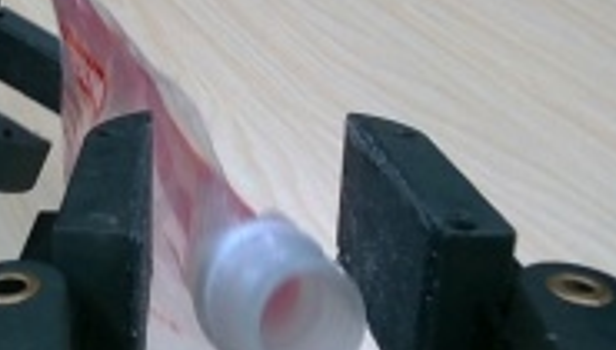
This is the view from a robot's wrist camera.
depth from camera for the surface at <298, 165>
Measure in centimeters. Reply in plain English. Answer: Seen from the camera, the surface at <298, 165> lies at a depth of 39 cm.
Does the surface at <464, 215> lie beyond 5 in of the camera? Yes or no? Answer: No
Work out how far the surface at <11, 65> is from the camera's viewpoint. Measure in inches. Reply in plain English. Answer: From the lens, the surface at <11, 65> is about 9 in away.
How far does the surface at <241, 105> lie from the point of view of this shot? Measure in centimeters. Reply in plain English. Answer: The estimated depth of the surface at <241, 105> from the camera is 42 cm.
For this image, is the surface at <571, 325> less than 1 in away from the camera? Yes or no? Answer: No
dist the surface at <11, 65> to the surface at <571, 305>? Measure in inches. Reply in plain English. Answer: Between the surface at <11, 65> and the surface at <571, 305>, the distance is 8 in.
